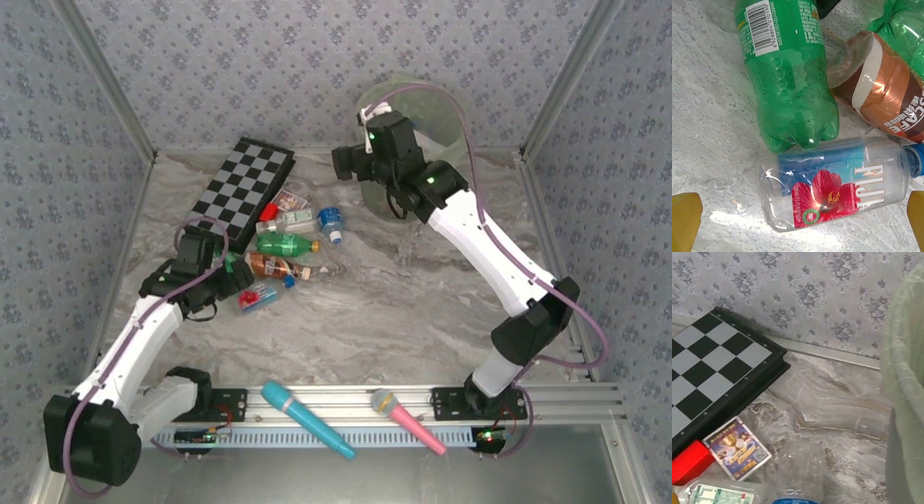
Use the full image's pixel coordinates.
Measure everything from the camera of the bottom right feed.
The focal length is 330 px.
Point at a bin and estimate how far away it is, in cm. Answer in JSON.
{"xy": [906, 347], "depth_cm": 22.0}
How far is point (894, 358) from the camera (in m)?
0.209
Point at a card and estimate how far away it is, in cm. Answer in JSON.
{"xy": [738, 446], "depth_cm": 46.2}
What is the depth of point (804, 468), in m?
0.461
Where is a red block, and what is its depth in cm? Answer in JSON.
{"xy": [687, 464], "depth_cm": 43.6}
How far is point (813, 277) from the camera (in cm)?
49.9
